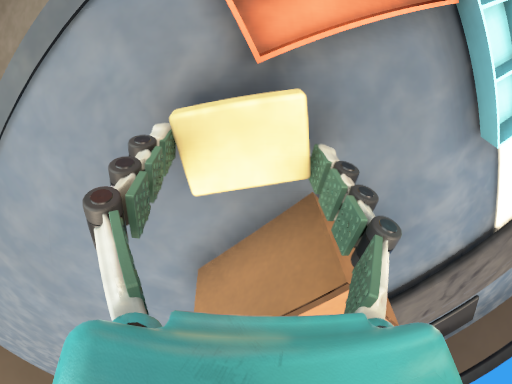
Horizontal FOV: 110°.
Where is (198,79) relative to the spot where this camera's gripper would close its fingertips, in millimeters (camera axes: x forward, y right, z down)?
(8, -31, -54)

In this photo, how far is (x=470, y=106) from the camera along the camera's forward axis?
17.2cm

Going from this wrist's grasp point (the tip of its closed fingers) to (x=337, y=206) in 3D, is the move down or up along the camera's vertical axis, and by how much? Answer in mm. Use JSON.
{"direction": "down", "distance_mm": 25}

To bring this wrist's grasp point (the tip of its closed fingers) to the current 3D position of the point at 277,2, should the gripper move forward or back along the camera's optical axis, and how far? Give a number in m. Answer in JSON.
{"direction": "back", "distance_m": 0.019}

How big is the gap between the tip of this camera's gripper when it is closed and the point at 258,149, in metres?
0.010

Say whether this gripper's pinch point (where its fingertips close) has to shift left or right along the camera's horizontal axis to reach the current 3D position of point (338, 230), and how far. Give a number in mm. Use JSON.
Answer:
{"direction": "right", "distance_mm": 44}

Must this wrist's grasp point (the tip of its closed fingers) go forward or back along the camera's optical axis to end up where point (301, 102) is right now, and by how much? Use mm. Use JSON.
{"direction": "back", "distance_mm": 18}

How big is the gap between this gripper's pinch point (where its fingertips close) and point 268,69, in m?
0.062

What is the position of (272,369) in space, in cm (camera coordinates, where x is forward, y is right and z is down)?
(3.6, 0.3, 2.9)

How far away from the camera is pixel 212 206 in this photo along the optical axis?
215 millimetres

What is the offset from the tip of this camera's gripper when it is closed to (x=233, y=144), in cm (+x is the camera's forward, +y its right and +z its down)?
(-0.6, -0.6, -0.8)

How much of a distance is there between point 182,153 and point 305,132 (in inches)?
2.71

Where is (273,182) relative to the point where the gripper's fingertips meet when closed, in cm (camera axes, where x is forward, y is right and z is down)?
(1.0, 1.7, 1.3)

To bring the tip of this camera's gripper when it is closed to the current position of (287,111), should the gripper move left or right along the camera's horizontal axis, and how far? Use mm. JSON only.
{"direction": "right", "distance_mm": 22}

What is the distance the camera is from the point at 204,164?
0.485 feet

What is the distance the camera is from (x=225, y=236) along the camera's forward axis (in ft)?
0.773

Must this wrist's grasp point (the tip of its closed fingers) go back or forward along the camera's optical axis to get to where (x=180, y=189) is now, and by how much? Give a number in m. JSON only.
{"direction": "forward", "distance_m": 0.055}

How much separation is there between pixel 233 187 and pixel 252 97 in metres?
0.054

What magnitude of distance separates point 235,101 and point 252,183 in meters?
0.050

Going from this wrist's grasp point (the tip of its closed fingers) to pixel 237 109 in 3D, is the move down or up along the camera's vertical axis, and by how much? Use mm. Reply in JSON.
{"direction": "up", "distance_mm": 24}
